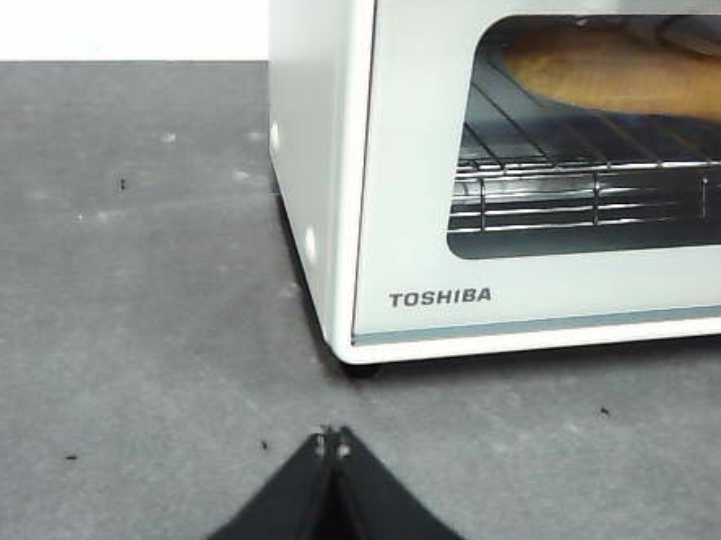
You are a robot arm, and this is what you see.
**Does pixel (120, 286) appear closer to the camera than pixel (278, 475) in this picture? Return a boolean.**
False

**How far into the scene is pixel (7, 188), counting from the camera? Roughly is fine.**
About 44cm.

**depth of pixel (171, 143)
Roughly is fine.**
About 51cm.

